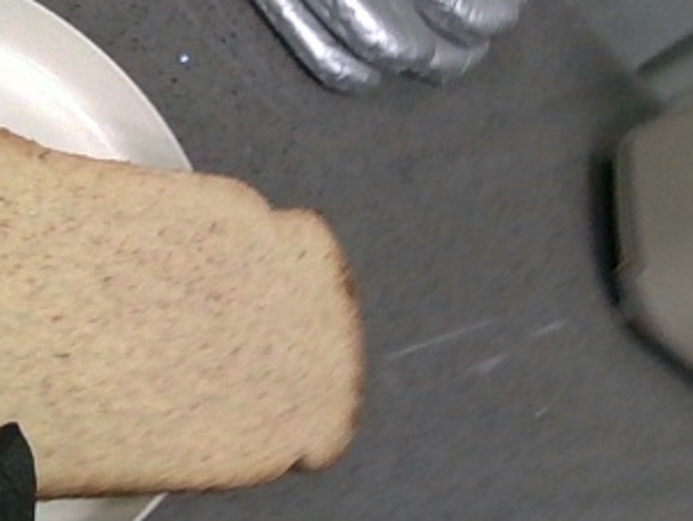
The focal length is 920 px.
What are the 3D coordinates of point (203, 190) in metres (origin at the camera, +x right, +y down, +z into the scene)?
(-0.047, -0.023, 0.303)

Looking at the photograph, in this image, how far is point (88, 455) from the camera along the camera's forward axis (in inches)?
9.81

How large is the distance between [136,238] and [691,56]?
1.793 ft

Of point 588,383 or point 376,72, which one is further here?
point 588,383

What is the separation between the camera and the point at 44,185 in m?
0.271

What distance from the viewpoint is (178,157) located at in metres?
0.318

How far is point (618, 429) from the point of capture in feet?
1.623

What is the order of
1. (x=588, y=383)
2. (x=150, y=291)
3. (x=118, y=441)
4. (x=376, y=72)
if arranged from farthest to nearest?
(x=588, y=383), (x=376, y=72), (x=150, y=291), (x=118, y=441)

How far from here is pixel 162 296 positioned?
28.2cm

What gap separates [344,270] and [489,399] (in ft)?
0.433

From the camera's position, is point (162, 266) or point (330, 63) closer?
point (162, 266)

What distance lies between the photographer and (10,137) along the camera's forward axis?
27.1 centimetres

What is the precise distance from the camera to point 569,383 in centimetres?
47.9

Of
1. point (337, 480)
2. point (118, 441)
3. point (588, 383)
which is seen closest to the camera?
point (118, 441)

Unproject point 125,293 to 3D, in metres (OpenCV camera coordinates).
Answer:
(-0.066, 0.010, 0.274)

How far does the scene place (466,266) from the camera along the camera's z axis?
1.481ft

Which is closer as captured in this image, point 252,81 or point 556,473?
point 252,81

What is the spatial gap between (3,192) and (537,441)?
282 millimetres

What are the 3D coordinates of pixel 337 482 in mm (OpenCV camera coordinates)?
(-4, 83, 342)

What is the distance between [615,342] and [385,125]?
192mm

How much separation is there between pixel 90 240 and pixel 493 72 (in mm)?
330

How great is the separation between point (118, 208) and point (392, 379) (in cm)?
15.0

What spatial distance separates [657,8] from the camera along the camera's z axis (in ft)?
2.143
